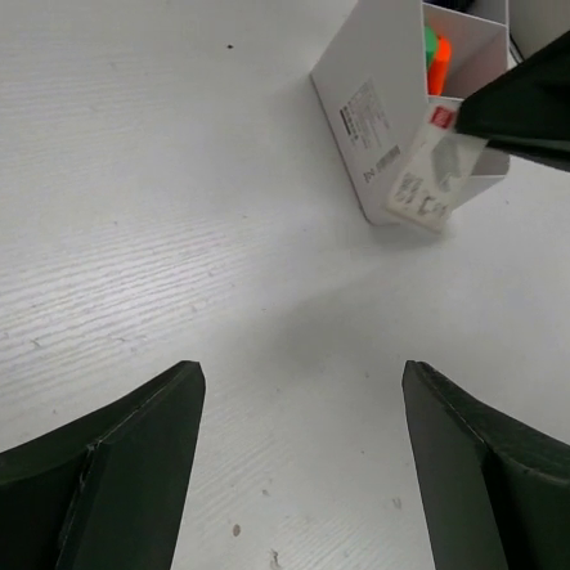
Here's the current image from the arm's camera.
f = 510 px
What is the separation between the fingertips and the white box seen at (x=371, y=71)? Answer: 0.276 m.
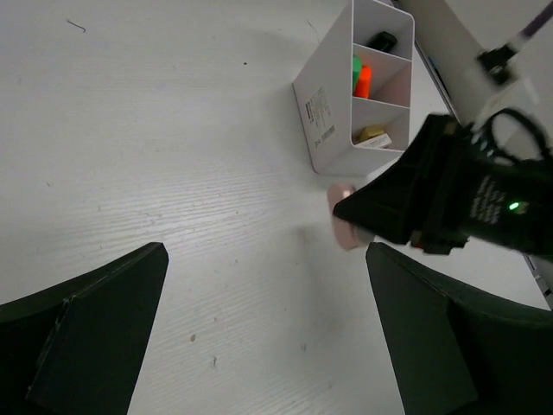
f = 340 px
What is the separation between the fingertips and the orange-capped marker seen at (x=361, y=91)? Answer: 0.301 m.
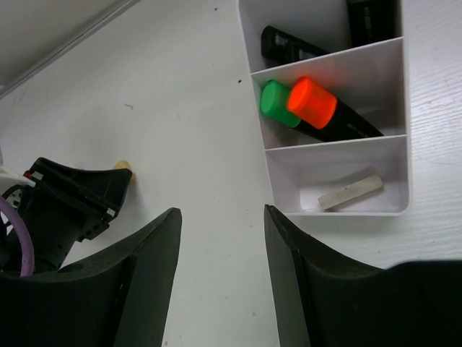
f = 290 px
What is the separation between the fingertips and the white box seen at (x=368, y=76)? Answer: 0.140 m.
